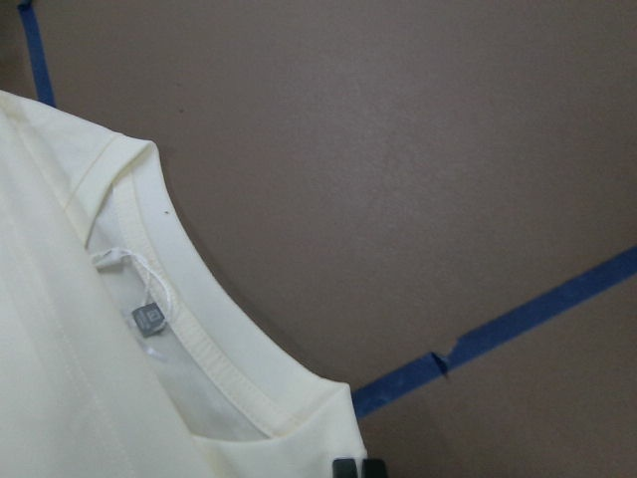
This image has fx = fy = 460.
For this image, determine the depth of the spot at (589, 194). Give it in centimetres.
~20.3 cm
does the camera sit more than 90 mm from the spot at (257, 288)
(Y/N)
Y
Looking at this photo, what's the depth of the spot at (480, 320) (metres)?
~0.188 m
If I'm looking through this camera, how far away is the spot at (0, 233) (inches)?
~8.7 in
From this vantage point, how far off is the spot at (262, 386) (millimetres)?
~189 mm
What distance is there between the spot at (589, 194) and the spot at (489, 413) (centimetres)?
~10.6 cm
